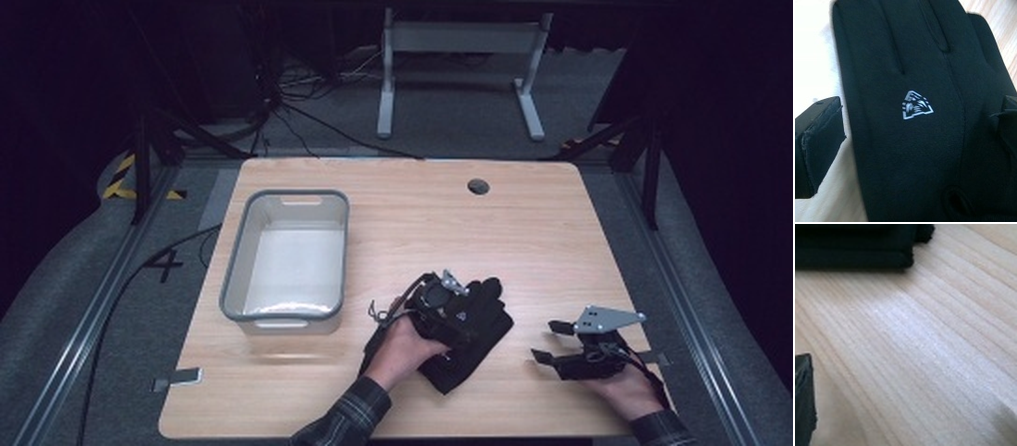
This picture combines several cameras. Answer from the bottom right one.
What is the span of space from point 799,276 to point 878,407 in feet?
0.20

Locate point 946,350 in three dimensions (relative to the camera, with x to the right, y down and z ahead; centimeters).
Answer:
(1.4, 0.6, 12.4)

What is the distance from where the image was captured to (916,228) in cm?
14.5

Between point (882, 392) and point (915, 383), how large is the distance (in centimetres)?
1.1

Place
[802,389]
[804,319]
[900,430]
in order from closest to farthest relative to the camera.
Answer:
1. [802,389]
2. [900,430]
3. [804,319]

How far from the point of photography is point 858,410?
0.11m

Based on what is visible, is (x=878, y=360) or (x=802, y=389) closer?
(x=802, y=389)

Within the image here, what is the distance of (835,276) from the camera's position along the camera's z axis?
140mm

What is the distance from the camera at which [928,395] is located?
11.5 cm

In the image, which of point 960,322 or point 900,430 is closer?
point 900,430

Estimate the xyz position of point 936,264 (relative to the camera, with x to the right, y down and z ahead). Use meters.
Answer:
(0.012, -0.028, 0.144)

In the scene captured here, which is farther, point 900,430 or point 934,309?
point 934,309

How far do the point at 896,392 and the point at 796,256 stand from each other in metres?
0.07

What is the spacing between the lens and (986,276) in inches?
5.57

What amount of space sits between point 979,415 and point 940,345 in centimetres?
2.7

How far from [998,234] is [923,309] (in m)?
0.05

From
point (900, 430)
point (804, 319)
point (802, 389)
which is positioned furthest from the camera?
point (804, 319)

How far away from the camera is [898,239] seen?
137mm

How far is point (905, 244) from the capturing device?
5.38 inches

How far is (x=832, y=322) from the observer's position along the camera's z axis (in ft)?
0.42

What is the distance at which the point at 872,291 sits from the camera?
0.448 feet

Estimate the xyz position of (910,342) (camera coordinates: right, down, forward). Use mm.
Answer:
(1, 3, 125)
